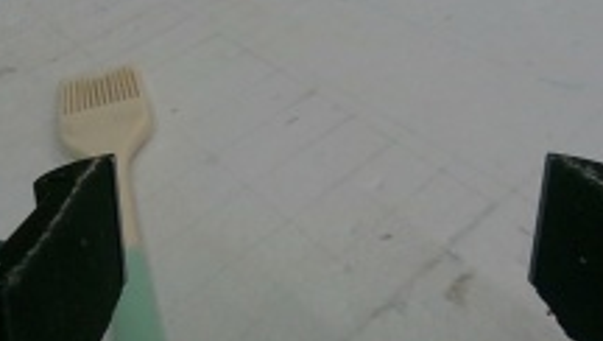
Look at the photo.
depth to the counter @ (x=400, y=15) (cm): 25.9
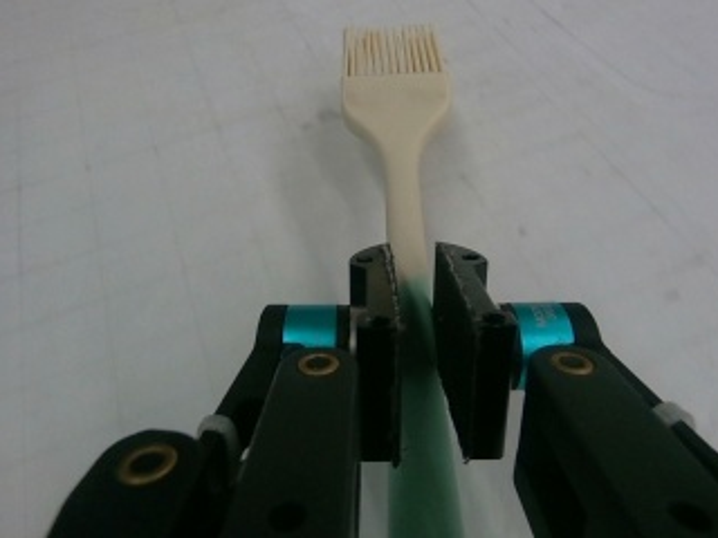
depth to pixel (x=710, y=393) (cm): 11.9
